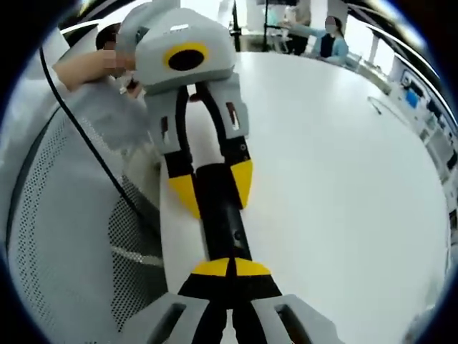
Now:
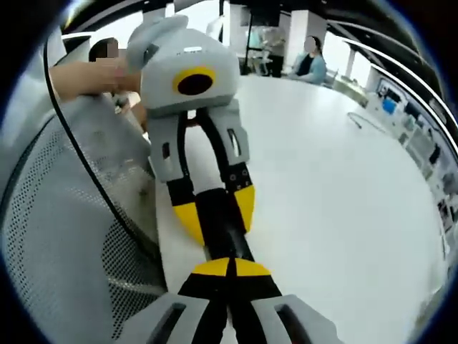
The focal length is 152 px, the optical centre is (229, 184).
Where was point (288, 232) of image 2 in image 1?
[288, 214]
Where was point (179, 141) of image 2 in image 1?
[177, 115]
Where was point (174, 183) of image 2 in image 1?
[171, 155]
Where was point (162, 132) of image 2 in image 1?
[161, 107]
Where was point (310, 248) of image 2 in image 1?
[309, 234]
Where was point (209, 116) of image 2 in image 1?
[208, 90]
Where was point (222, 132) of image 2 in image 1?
[220, 106]
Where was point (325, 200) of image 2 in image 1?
[332, 184]
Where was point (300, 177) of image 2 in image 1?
[308, 157]
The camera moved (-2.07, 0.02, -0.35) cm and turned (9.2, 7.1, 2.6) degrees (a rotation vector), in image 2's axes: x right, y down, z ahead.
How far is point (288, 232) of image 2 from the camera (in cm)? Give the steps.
In image 1: (288, 214)
Lens distortion: too large to triangulate
Depth: about 15.6 cm
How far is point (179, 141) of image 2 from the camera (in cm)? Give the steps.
In image 1: (177, 115)
Lens distortion: too large to triangulate
Depth: about 12.5 cm
